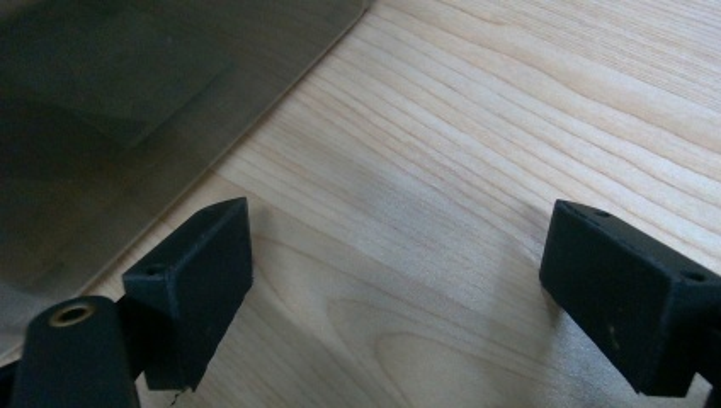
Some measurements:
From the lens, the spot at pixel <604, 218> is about 7.8cm away.
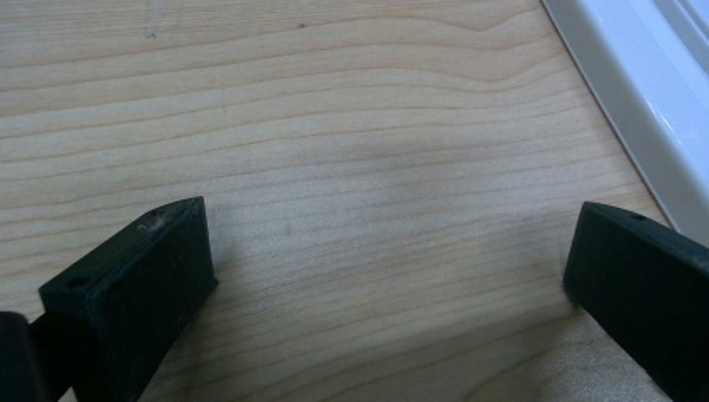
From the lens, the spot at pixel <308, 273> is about 9.6cm away.
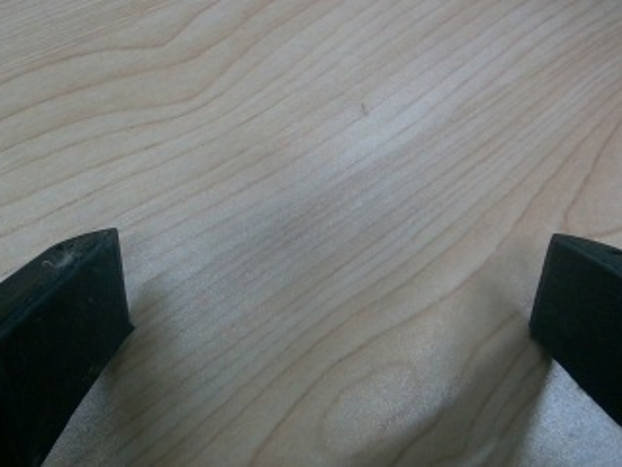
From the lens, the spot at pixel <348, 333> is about 9.6cm away.
